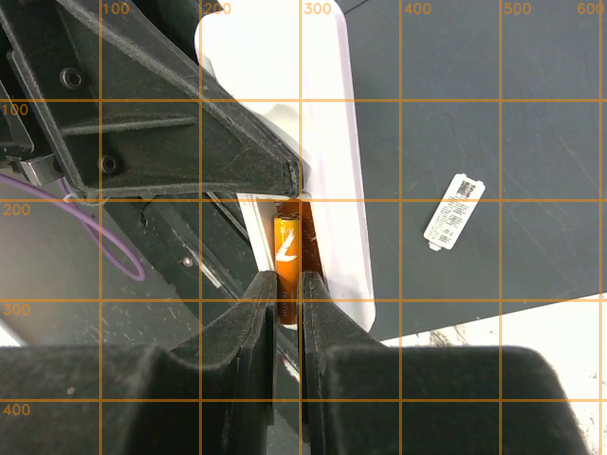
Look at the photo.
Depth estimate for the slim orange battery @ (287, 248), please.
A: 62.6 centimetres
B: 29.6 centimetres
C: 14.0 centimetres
C

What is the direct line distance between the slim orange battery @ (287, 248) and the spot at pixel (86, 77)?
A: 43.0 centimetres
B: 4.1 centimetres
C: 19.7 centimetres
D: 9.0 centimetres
D

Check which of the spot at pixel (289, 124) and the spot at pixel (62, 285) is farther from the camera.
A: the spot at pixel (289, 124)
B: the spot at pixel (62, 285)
B

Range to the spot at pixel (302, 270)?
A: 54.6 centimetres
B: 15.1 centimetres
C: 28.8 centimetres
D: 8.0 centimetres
B

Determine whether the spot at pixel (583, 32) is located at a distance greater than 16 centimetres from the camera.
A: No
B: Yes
B

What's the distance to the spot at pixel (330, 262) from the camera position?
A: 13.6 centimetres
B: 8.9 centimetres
A

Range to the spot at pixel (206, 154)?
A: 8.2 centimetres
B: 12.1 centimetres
B

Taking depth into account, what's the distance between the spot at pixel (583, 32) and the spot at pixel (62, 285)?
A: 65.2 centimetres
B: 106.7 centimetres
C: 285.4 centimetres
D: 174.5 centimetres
A

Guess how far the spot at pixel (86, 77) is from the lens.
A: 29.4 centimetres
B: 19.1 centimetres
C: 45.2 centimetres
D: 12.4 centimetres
D

